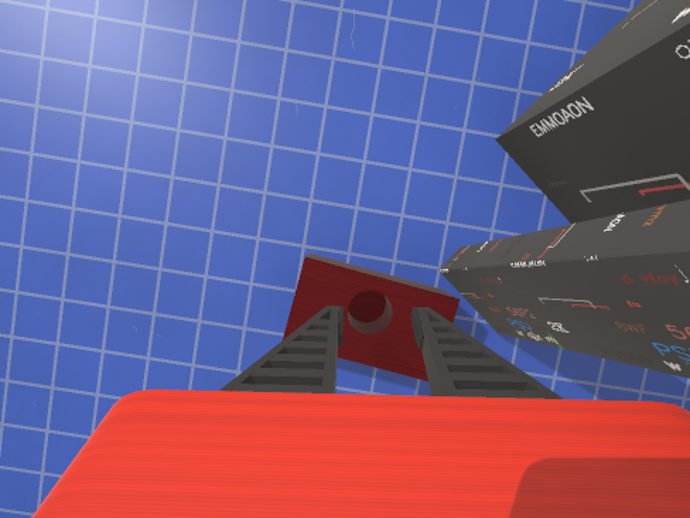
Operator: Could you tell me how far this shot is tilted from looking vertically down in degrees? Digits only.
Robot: 4
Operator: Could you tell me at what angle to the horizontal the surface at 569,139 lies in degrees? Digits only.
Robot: 90
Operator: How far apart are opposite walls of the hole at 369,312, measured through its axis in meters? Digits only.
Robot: 0.019
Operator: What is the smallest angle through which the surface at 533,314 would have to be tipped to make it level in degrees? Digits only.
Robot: 79
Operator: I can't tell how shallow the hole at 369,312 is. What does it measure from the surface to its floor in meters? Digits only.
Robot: 0.021
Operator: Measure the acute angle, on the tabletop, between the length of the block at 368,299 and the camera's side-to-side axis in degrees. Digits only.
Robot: 16
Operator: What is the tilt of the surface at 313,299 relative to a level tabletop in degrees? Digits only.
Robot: 0
